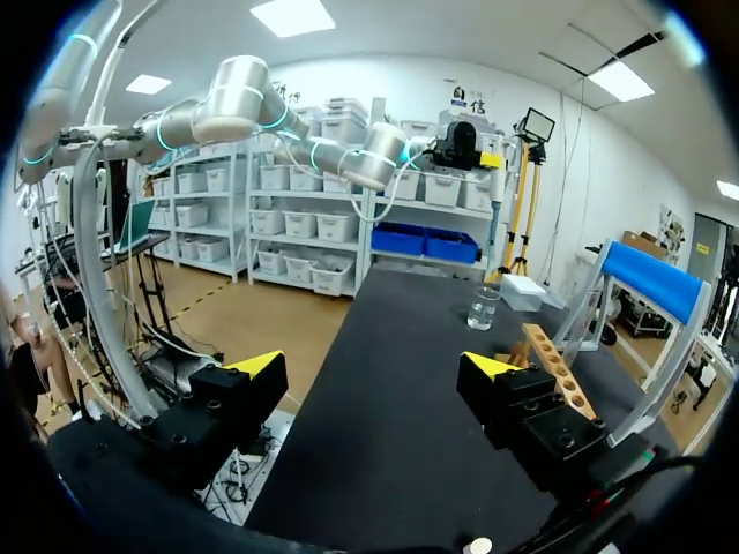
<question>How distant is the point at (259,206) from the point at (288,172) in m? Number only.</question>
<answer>0.76</answer>
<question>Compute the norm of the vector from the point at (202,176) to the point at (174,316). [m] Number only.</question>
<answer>1.79</answer>
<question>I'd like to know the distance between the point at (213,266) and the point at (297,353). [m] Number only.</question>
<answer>1.74</answer>
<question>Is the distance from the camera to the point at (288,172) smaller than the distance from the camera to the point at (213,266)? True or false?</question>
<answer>True</answer>
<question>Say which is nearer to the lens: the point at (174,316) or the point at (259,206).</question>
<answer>point at (174,316)</answer>
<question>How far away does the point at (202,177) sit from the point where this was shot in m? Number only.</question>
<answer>2.30</answer>
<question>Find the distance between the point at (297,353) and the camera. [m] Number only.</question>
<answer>1.46</answer>
